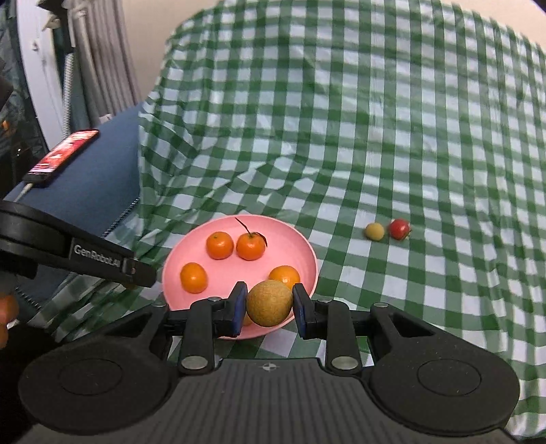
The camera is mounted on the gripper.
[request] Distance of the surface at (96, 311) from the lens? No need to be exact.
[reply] 270 millimetres.
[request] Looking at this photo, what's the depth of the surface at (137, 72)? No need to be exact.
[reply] 808 millimetres.
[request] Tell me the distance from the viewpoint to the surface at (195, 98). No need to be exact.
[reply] 515 millimetres.
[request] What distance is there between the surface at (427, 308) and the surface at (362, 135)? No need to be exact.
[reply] 368 millimetres.
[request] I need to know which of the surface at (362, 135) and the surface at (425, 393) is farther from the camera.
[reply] The surface at (362, 135).
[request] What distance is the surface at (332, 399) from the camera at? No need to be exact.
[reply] 44 millimetres.
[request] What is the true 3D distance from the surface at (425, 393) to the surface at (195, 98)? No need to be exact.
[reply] 617 millimetres.
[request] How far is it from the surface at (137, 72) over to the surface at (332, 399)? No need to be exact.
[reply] 1173 millimetres.
